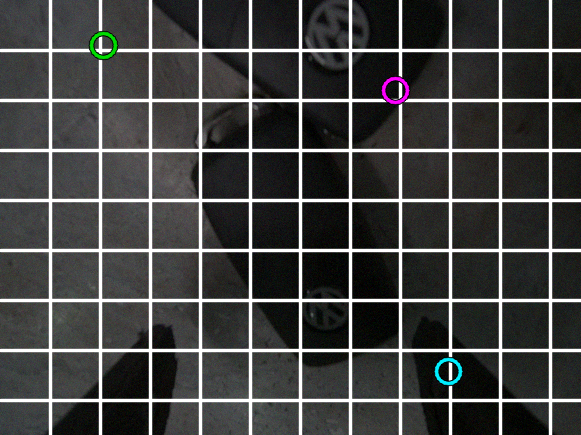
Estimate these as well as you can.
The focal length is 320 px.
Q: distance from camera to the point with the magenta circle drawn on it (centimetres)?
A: 7.2 cm
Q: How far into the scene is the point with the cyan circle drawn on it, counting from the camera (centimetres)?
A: 8.2 cm
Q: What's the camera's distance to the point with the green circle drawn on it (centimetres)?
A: 8.5 cm
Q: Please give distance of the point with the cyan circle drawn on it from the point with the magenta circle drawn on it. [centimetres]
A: 6.5 cm
